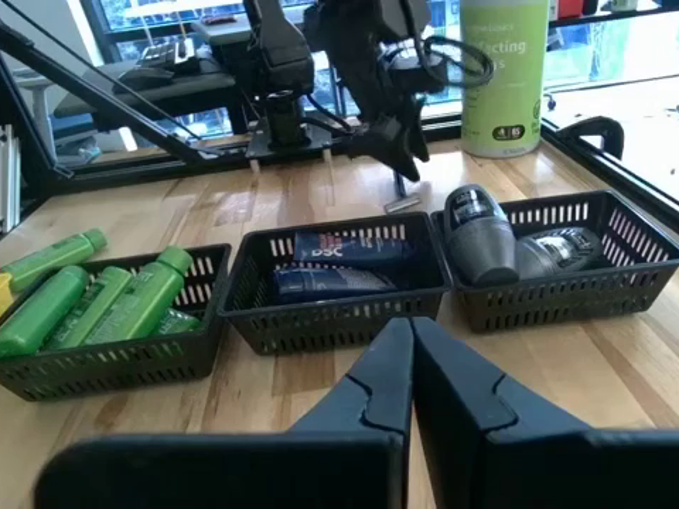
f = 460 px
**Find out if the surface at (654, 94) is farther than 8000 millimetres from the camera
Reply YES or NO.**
NO

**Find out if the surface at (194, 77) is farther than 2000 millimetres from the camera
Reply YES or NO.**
NO

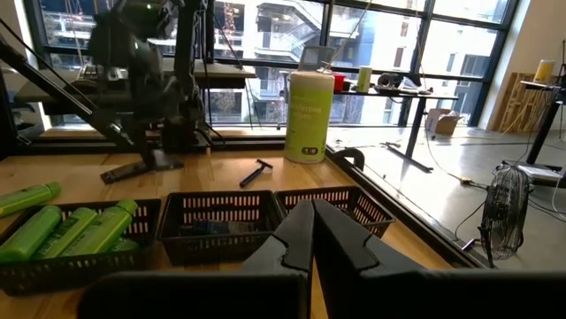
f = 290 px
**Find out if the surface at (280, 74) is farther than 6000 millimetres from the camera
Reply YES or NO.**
NO

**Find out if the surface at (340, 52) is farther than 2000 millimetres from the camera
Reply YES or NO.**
YES

